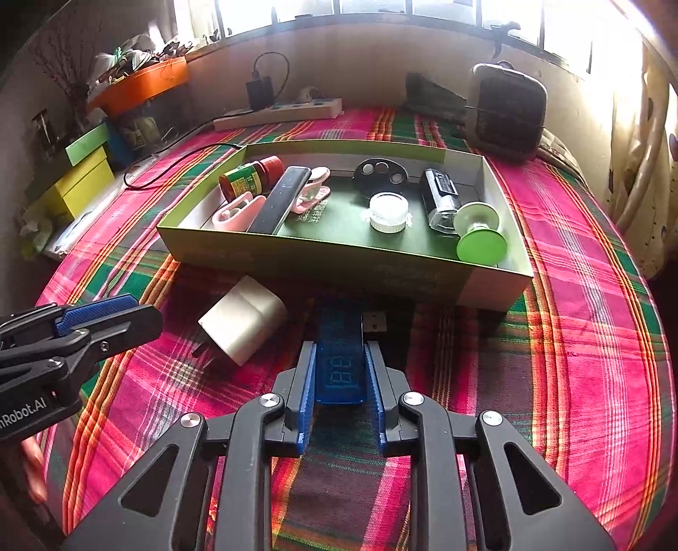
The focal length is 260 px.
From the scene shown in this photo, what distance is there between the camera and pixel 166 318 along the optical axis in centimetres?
15.0

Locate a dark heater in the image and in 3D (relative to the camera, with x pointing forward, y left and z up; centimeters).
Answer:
(507, 112), at (23.3, -22.3, 22.6)

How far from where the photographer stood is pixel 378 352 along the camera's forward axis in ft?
0.353

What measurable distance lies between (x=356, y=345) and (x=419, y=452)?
6.5 centimetres

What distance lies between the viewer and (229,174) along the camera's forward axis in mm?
195

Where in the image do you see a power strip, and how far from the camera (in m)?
[280, 112], 0.391 m

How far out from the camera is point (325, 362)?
0.380 feet

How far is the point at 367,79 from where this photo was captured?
0.401 metres

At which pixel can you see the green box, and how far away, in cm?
[297,259], 14.1 cm

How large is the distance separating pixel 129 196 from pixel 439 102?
56.1cm

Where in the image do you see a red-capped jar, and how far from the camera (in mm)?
(250, 176), 201 mm

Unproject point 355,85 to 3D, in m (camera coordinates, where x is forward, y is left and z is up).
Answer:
(0.418, -0.036, 0.405)

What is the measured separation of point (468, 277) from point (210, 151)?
1.355ft

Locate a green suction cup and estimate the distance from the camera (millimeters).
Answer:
(481, 244), 140 millimeters

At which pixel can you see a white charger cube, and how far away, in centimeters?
(242,324), 12.2 centimeters

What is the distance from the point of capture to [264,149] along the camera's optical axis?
0.239 meters

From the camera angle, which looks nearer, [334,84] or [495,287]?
[495,287]

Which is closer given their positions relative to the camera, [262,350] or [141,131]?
[262,350]

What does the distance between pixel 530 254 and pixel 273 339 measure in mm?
194

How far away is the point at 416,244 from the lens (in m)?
0.173

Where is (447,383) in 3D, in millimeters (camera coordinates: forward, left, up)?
(115, -55, -49)

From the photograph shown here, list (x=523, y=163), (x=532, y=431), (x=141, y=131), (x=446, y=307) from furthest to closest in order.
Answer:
(x=141, y=131) > (x=523, y=163) > (x=446, y=307) > (x=532, y=431)

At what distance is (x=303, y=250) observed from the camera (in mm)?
135
